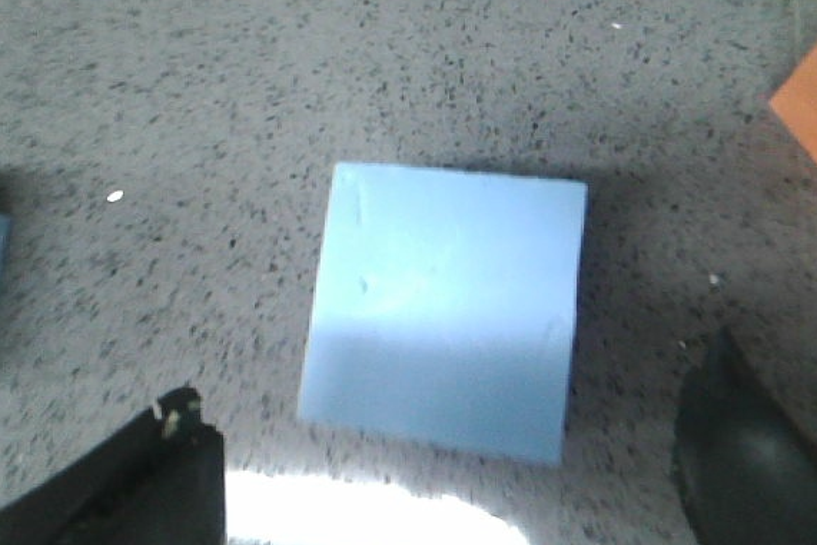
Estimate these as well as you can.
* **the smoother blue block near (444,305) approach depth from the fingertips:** 4.5 cm
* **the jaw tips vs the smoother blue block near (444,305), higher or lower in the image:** lower
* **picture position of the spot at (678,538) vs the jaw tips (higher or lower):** lower
